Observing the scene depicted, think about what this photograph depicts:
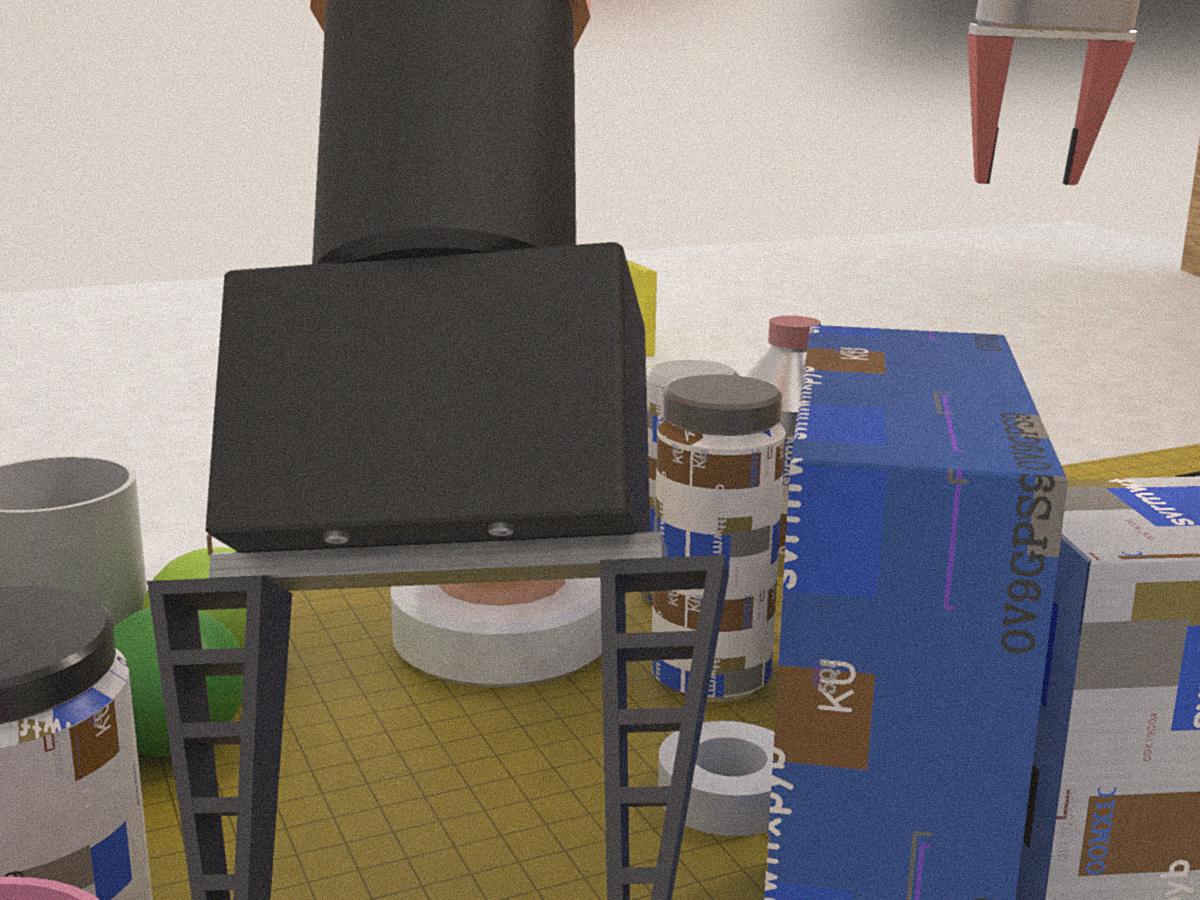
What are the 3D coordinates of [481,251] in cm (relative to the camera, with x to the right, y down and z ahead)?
(-2.5, -4.2, 28.9)

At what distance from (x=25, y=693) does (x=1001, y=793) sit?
0.287 meters

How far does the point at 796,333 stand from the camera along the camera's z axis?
0.792 metres

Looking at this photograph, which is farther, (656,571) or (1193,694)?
(1193,694)

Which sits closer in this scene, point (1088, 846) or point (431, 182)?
point (431, 182)

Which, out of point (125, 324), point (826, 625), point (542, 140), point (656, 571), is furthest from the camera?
point (125, 324)

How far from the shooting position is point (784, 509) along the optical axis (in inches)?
31.69

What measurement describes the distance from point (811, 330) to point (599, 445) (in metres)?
0.218

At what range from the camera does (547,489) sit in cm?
27.1

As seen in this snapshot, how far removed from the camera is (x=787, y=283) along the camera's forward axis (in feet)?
16.496

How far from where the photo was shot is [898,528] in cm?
34.1

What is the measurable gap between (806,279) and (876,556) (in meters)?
4.855

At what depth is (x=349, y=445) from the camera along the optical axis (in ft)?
0.916

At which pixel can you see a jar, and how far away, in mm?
(722,516), 636 mm

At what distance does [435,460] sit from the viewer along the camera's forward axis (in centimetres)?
27.6

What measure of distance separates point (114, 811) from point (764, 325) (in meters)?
4.014

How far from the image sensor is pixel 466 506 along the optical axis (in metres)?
0.272

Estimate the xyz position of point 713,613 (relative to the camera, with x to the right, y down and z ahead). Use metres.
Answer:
(0.023, 0.032, 0.274)
